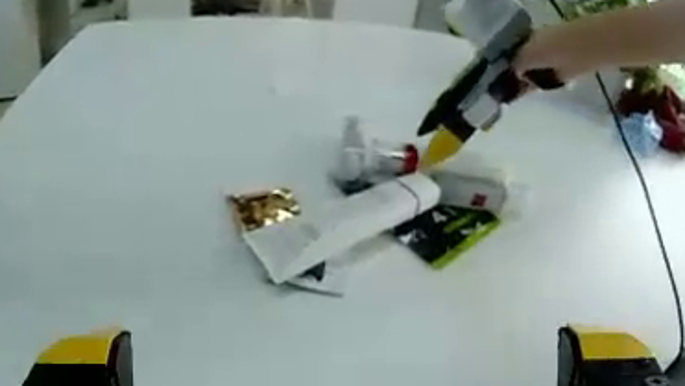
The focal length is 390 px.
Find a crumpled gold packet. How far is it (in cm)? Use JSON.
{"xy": [264, 207], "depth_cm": 36.0}
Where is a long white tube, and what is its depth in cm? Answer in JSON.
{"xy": [344, 228], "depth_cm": 32.2}
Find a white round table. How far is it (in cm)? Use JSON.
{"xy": [168, 324], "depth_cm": 23.8}
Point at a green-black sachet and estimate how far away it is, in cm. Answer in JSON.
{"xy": [445, 237], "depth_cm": 35.9}
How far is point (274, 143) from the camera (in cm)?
46.9
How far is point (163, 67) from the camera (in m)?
0.64
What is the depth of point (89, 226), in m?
0.30
